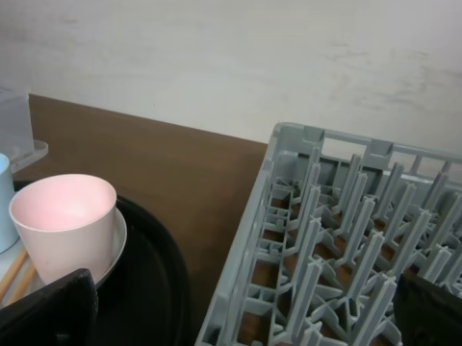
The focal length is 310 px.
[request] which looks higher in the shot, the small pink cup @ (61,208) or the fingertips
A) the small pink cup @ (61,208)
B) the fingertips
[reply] A
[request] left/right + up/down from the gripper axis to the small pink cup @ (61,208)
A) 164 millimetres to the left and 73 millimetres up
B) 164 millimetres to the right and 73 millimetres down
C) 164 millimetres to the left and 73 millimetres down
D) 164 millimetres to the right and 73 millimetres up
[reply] C
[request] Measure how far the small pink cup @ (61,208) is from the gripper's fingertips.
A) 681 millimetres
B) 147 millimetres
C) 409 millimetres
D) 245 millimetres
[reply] D
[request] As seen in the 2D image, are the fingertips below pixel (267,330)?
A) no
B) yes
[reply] A
